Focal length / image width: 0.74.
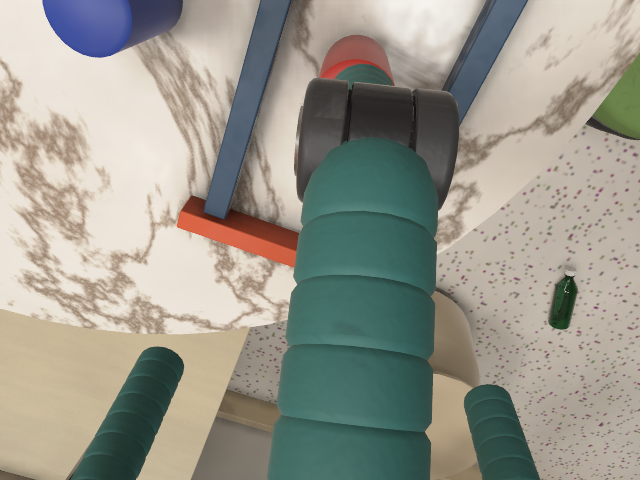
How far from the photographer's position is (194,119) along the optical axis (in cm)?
43.1

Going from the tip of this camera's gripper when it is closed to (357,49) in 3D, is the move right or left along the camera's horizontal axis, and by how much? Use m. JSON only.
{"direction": "right", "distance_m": 0.022}

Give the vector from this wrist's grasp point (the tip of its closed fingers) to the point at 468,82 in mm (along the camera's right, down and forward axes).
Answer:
(112, -141, 243)

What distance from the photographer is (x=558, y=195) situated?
4.124 feet

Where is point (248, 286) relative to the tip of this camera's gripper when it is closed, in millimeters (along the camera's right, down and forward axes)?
(-83, 33, 396)

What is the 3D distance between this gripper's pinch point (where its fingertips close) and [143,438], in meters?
0.06

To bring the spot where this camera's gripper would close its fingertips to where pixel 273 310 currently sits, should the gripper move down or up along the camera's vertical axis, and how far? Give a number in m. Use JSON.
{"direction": "down", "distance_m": 0.062}

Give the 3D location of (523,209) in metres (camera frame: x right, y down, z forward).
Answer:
(0.550, -0.082, 1.285)

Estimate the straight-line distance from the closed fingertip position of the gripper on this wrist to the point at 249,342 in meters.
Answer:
1.54

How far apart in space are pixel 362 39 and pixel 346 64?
0.268 ft

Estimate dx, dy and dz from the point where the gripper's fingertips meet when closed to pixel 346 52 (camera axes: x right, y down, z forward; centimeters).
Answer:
(1.4, -14.5, 19.3)

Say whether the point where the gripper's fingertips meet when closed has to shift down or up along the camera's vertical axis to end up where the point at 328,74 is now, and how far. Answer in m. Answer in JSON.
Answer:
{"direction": "up", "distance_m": 0.124}

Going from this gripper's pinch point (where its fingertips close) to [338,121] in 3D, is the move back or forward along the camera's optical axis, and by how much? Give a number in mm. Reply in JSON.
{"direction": "back", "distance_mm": 83}

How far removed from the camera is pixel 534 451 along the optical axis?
1.80 meters

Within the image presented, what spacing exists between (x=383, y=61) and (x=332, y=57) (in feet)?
0.12

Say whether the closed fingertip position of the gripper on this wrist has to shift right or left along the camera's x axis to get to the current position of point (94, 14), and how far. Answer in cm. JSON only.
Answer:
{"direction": "left", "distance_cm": 14.3}

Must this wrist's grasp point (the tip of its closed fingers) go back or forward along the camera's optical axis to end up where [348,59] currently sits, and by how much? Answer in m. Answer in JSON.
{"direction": "forward", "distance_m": 0.170}

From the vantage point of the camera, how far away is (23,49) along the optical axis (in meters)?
0.41

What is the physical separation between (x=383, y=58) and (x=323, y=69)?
49mm

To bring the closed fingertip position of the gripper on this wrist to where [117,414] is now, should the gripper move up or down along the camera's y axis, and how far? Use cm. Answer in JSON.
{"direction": "down", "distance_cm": 2.6}
